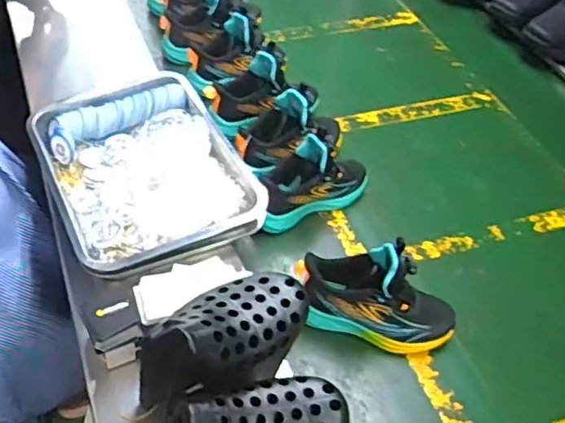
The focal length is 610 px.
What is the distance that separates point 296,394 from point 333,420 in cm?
3.8

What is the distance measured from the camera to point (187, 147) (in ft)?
2.90

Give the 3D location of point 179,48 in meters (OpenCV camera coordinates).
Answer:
(-0.192, -0.300, 1.121)

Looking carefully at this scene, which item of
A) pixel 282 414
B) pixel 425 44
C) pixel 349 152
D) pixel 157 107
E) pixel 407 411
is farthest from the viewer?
pixel 425 44

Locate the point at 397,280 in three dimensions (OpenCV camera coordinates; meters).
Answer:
(0.134, 0.083, 0.736)

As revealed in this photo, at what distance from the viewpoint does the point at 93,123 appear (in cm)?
91.6

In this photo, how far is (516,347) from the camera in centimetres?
84.9

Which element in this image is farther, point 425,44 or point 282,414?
point 425,44

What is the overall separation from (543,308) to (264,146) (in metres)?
0.46

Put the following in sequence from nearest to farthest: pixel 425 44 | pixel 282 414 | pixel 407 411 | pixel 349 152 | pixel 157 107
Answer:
pixel 282 414
pixel 407 411
pixel 157 107
pixel 349 152
pixel 425 44

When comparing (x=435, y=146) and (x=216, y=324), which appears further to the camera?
(x=435, y=146)

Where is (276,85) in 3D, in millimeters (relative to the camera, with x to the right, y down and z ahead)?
(-12, -203, 996)

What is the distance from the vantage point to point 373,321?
0.78 m

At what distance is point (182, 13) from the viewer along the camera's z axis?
3.807 ft

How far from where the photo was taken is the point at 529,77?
132.6 cm

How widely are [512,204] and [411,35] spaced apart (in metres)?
0.47

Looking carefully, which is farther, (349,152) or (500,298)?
(349,152)

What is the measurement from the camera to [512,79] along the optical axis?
4.435 ft

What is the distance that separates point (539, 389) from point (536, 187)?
1.194 feet

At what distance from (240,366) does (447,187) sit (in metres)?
0.59

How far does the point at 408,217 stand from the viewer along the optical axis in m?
0.96

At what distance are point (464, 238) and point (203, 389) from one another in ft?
1.87

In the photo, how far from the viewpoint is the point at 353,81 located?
1245 mm
